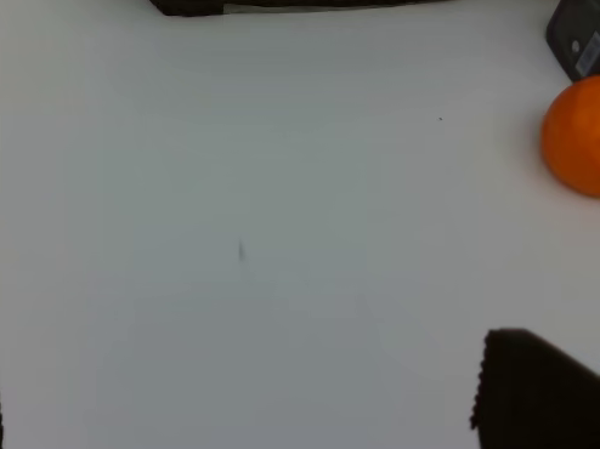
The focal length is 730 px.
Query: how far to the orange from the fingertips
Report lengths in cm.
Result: 39.0
